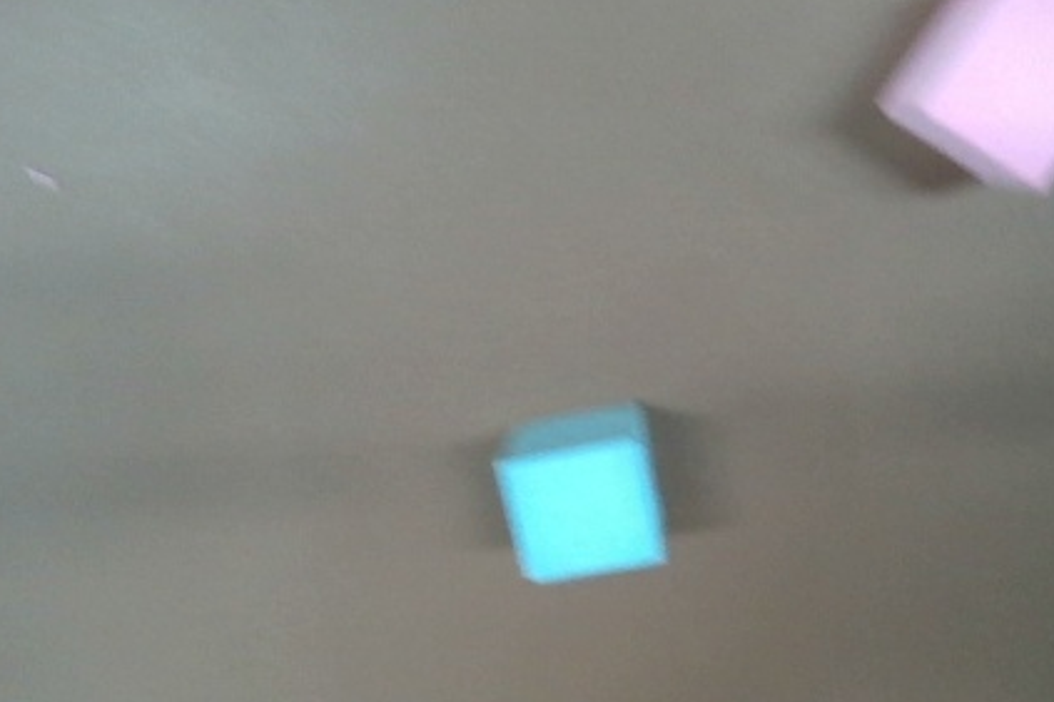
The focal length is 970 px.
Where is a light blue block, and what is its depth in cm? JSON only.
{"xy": [576, 474], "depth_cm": 42.2}
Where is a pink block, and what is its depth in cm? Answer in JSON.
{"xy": [1025, 63], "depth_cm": 35.4}
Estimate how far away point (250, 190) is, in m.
0.452
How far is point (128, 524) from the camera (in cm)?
51.4
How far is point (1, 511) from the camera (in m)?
0.518
